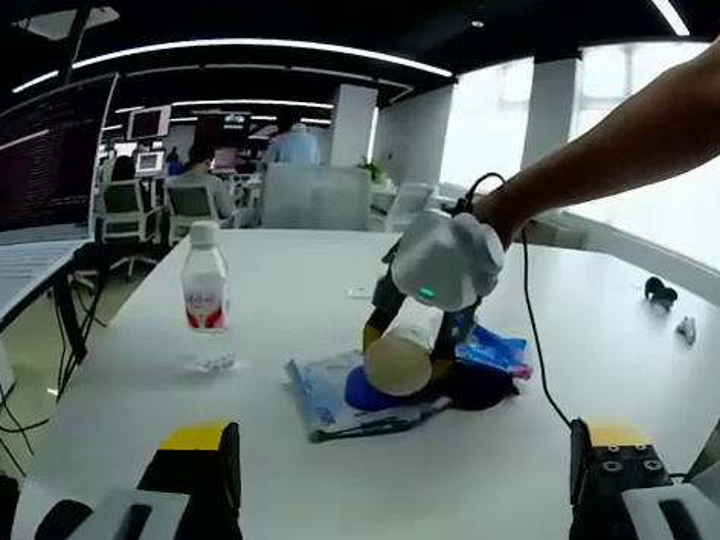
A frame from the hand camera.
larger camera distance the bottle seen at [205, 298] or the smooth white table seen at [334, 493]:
The bottle
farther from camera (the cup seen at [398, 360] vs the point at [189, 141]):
The point at [189, 141]
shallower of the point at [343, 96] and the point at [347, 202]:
The point at [347, 202]
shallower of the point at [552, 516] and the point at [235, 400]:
The point at [552, 516]
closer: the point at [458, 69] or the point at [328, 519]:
The point at [328, 519]
